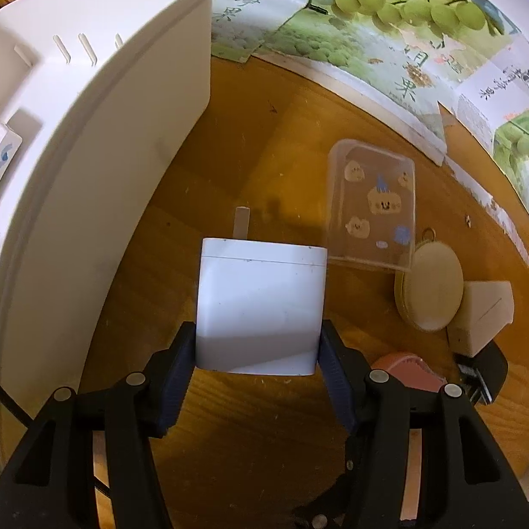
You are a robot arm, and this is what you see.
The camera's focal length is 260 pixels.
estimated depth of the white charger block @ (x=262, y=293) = 101 millimeters
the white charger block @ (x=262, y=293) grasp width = 50 millimeters
